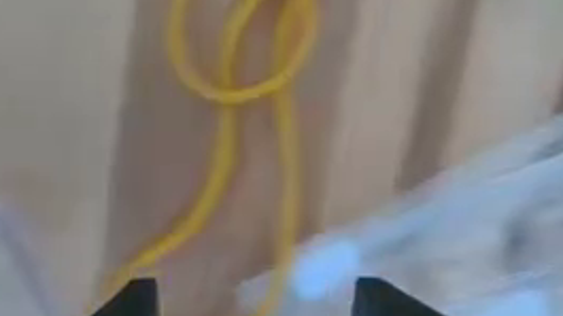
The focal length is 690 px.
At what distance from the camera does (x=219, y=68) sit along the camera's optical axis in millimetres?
133

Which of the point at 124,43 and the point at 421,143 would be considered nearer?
the point at 124,43

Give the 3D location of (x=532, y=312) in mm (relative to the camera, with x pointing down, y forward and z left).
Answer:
(38, 173, -61)

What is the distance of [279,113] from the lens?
0.139 metres

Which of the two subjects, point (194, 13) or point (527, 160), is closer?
point (194, 13)

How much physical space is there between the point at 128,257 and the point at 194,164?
2.3cm

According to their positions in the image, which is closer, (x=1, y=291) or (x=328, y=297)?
(x=1, y=291)

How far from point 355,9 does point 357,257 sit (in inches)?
2.07

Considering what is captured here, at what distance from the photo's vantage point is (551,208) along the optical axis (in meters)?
0.168

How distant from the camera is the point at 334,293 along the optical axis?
153 mm

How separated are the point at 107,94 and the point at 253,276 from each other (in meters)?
0.049

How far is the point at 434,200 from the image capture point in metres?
0.157

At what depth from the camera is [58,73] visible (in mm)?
123

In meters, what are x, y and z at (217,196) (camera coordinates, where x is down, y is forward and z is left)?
(0.008, 0.138, 0.013)

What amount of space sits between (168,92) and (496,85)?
7.2cm

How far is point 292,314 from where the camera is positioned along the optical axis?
15.0cm

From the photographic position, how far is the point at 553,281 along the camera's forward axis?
6.84 inches

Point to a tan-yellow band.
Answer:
[249,39]
